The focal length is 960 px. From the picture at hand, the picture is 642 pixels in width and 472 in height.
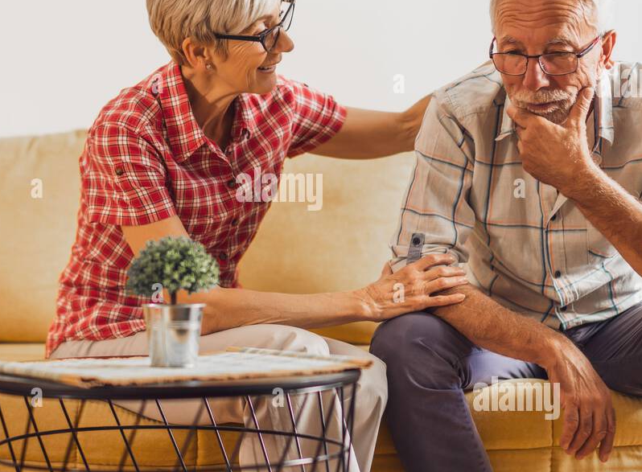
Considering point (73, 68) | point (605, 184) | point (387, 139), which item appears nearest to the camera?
point (605, 184)

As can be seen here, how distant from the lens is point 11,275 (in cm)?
218

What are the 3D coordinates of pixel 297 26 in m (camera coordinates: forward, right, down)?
(2.62, -0.06, -0.57)

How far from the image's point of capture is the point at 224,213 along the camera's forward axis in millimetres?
1826

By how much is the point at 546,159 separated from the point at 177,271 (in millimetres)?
702

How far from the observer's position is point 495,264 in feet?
6.14

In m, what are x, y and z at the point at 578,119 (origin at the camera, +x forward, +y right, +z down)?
(1.69, 0.45, -0.20)

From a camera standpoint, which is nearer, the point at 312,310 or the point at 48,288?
the point at 312,310

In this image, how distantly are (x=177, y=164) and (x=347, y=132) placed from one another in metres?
0.47

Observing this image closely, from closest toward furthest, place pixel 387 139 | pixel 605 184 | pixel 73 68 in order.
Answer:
pixel 605 184, pixel 387 139, pixel 73 68

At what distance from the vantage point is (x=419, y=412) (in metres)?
1.62

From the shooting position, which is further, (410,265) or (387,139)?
(387,139)

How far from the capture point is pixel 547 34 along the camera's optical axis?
65.6 inches

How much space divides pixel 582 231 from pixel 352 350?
49 centimetres

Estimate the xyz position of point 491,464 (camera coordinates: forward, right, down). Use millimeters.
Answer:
(1703, 296, 399)

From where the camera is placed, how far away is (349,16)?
2.63 meters

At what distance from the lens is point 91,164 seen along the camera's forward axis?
176 cm

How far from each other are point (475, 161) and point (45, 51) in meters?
1.28

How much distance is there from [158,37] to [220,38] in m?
0.14

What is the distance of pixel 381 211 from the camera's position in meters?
2.32

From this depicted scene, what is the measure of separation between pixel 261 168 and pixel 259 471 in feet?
2.04

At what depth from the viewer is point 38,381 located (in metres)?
1.20
